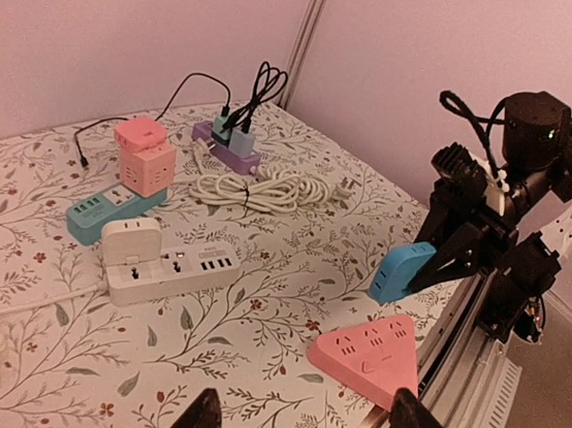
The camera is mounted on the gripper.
Input: Reply with right or left: which side of the blue socket block located at column 404, row 261 is the pink cube located at column 147, row 169 on in the image?
Output: Left
Input: Can you tell whether the pink cube located at column 147, row 169 is farther from the camera or closer to it than the blue socket block located at column 404, row 261?
Output: Farther
Input: Looking at the frame, which way is the blue socket block located at column 404, row 261 from the pink cube located at column 147, row 169, up or down?
Output: Down
